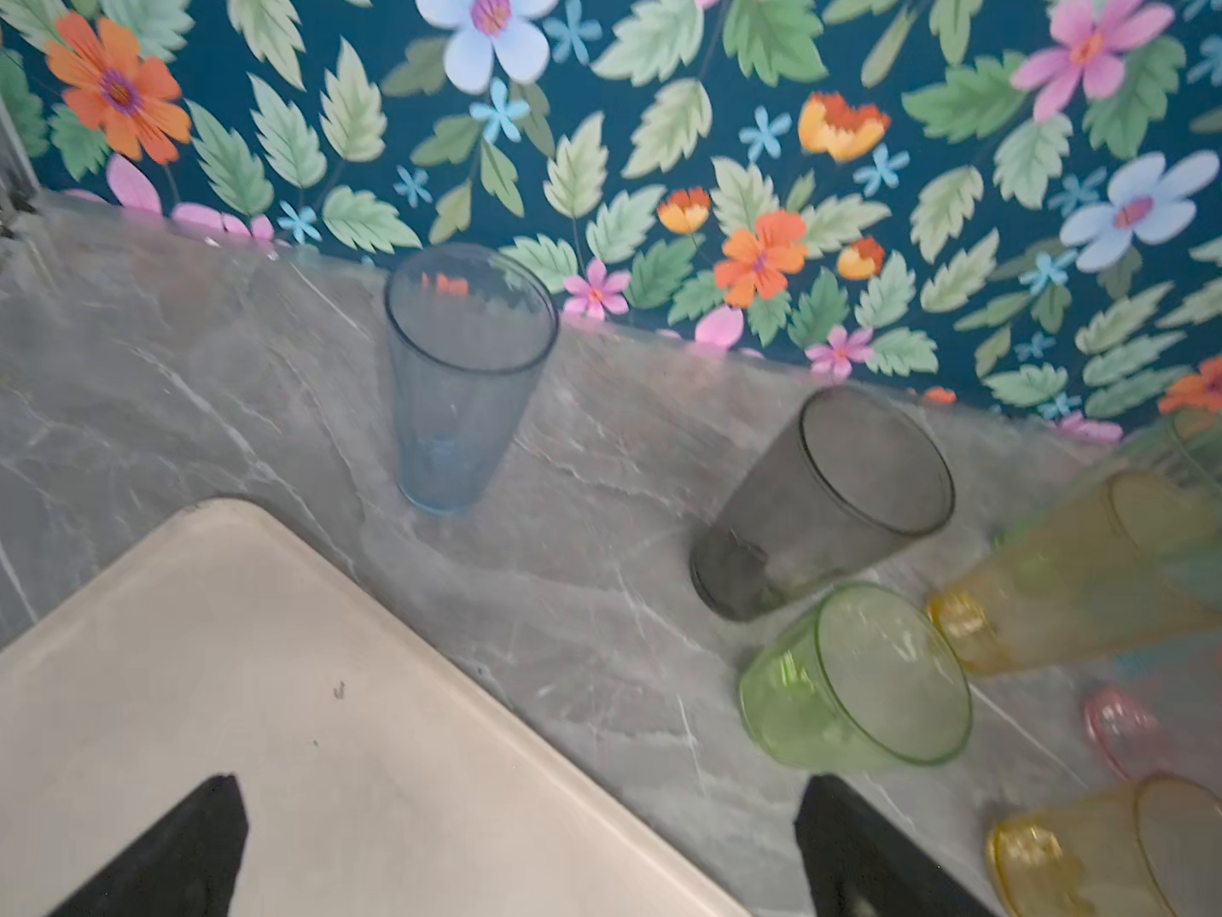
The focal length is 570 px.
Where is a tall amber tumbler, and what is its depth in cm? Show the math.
Pixel: (1091, 585)
Edge pixels: (1070, 500), (1109, 654)
Apparent span = sqrt((1109 - 1070)^2 + (654 - 500)^2) = 159 px
Actual span: about 8.5 cm
Distance from the camera = focal length * actual span / apparent span = 570 * 8.5 / 159 = 30.5 cm
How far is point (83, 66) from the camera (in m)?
0.393
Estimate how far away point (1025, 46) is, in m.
0.365
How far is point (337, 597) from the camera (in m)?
0.330
